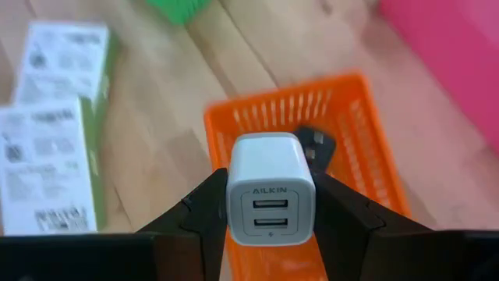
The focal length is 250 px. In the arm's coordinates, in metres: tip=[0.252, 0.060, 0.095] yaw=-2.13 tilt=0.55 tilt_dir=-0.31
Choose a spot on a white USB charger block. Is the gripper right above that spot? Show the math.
White USB charger block: pixel (271, 188)
Spot straight below the gripper: (272, 181)
Gap right in the image ≈ 0.001 m
Gap up in the image ≈ -0.003 m
Image right, in the arm's axes = (cos(yaw), sin(yaw)) = (cos(-2.13), sin(-2.13)) = (-0.531, -0.848)
Image up, in the arm's axes = (-sin(yaw), cos(yaw)) = (0.848, -0.531)
Move = gap right · image right + gap up · image up = 0.001 · (-0.531, -0.848) + (-0.003) · (0.848, -0.531) = (-0.003, 0.001) m
Target = tip + move = (0.252, 0.060) + (-0.003, 0.001) = (0.249, 0.061) m
Distance to move = √((-0.003)² + 0.001²) = 0.003 m
Lined up (within 0.02 m)? 0.003 < 0.02, so yes
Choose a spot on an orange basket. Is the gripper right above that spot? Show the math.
Orange basket: pixel (367, 148)
Spot straight below the gripper: (272, 181)
Gap right in the image ≈ 0.060 m
Gap up in the image ≈ 0.022 m
Image right, in the arm's axes = (cos(yaw), sin(yaw)) = (cos(-2.13), sin(-2.13)) = (-0.531, -0.848)
Image up, in the arm's axes = (-sin(yaw), cos(yaw)) = (0.848, -0.531)
Move = gap right · image right + gap up · image up = 0.060 · (-0.531, -0.848) + 0.022 · (0.848, -0.531) = (-0.013, -0.063) m
Target = tip + move = (0.252, 0.060) + (-0.013, -0.063) = (0.239, -0.003) m
Distance to move = √((-0.013)² + (-0.063)²) = 0.064 m
Lined up (within 0.02 m)? 0.064 ≥ 0.02, so no
